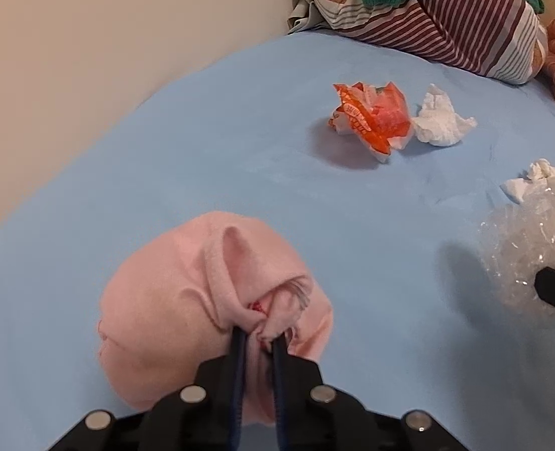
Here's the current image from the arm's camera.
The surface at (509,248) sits 6 inches from the camera.
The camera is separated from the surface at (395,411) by 5 inches.
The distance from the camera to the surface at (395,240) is 8 inches.
